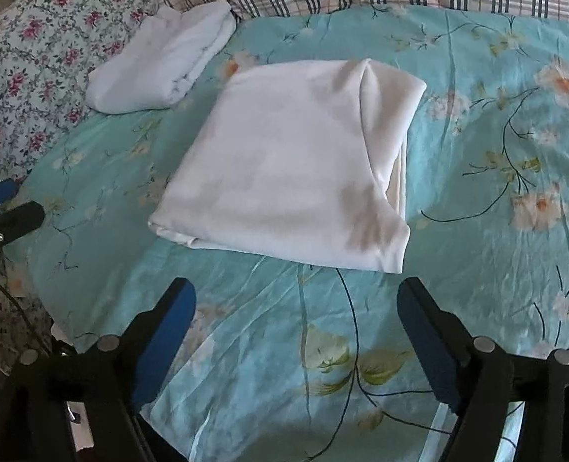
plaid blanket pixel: plaid blanket not found
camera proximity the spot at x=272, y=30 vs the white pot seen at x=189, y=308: no white pot in this image
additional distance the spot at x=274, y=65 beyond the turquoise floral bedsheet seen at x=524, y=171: 5.6 in
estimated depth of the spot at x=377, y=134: 10.8 in
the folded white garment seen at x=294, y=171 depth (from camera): 11.1 in
